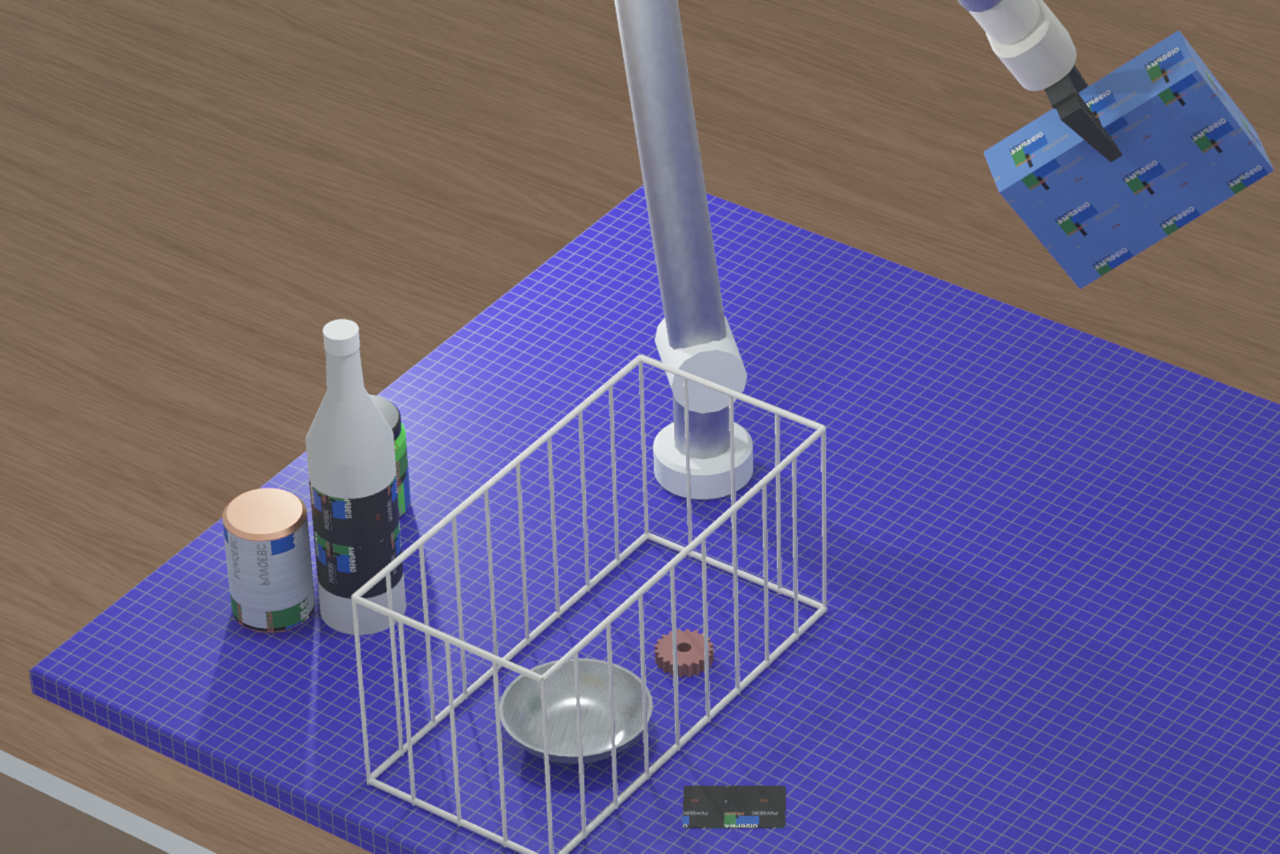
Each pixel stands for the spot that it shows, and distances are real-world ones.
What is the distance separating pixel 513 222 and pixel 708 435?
1.83 m

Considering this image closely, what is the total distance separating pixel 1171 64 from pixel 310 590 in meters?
0.89

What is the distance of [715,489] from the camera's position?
4302 mm

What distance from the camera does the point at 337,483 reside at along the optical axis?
13.360 feet

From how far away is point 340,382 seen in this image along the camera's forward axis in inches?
158.88

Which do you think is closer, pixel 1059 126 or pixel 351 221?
pixel 1059 126

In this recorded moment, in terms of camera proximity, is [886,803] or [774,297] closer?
[886,803]

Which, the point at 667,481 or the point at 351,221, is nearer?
the point at 667,481

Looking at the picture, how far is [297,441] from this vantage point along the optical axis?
5.72m

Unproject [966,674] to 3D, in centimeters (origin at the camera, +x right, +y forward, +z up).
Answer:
(28.2, 410.0, -21.4)

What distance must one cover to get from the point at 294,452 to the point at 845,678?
1.72 m

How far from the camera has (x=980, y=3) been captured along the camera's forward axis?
13.262 feet

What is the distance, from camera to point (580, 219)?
6088 mm

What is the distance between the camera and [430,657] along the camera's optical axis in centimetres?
401.8

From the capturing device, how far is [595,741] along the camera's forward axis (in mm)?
4035

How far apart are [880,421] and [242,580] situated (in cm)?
64.2

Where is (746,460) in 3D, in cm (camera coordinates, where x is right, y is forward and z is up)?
(9.7, 431.0, -3.0)
